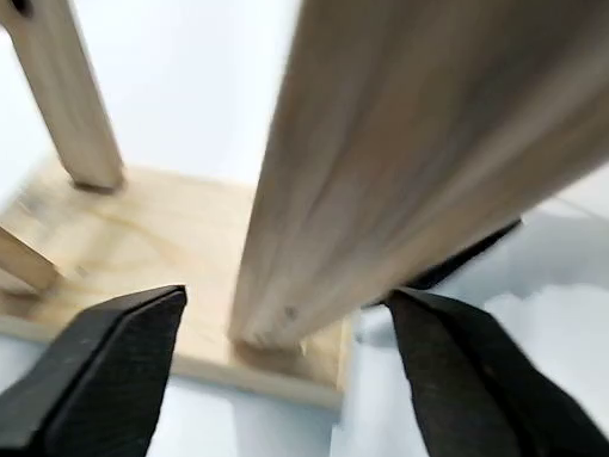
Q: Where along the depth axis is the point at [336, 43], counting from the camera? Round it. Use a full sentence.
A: The point at [336, 43] appears at a camera distance of 0.05 m.
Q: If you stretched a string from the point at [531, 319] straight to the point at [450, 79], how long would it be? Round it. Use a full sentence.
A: distance from the point at [531, 319] to the point at [450, 79] is roughly 0.24 m
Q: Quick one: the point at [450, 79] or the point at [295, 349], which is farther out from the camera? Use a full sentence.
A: Comparing the point at [295, 349] with the point at [450, 79], the object at greater depth is the point at [295, 349].
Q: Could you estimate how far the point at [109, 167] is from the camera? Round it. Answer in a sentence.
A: The distance between the camera and the point at [109, 167] comes out to 0.24 m.
